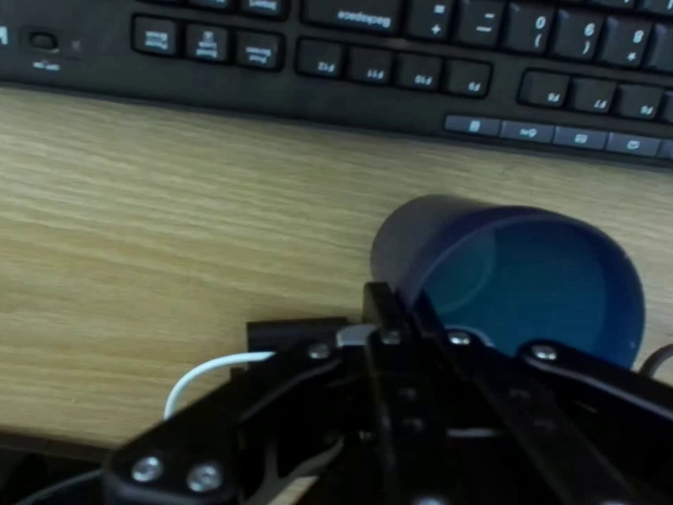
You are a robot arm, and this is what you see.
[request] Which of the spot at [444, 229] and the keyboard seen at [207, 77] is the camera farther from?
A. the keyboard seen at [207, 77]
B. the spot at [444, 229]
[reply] A
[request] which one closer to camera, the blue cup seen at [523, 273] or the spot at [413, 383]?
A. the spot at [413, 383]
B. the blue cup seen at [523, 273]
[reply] A
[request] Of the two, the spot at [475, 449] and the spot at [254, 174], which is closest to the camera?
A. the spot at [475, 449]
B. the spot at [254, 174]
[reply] A
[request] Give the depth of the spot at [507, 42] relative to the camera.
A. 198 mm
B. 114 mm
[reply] A
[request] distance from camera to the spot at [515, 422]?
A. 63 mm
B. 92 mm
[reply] B
